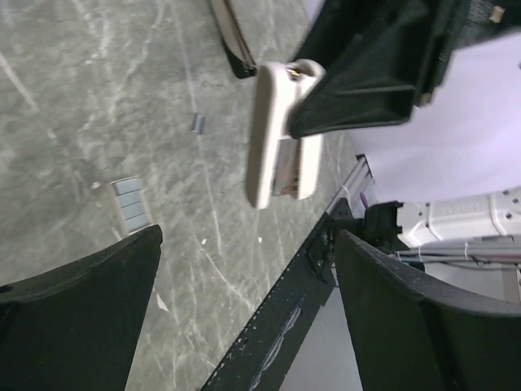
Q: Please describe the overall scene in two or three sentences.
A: The view looks down on a grey, marked surface, with two dark gripper fingers at the bottom edge. At the upper right, a black robotic gripper holds a white, block-like object, while a smaller light-coloured rectangular piece lies on the surface. A white robot arm section, cables and a dark strip along the edge of the surface are visible at the right.
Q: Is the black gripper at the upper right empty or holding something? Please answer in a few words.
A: Holding something.
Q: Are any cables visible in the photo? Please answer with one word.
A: Yes
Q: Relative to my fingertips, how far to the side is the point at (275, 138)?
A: 1.5 centimeters right
